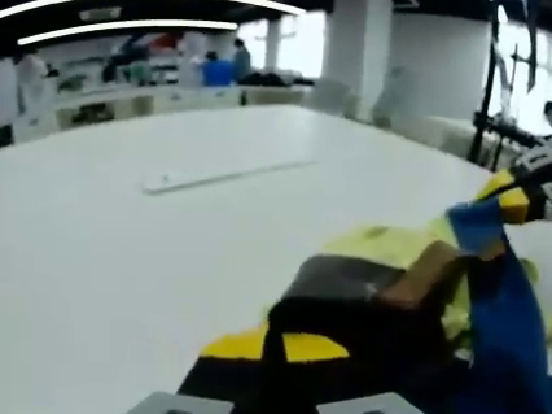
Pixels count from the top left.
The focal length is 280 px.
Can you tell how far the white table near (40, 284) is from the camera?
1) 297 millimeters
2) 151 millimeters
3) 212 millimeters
2
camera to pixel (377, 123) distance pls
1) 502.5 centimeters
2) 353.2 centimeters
2
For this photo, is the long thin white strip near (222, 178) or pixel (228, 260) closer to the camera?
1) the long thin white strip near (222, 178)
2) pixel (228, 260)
2
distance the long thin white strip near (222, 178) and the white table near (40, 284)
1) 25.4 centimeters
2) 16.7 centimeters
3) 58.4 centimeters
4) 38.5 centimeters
1
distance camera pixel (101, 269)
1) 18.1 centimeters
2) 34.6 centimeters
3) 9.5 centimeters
1
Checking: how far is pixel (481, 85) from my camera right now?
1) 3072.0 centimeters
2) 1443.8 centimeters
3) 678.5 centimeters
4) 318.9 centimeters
4
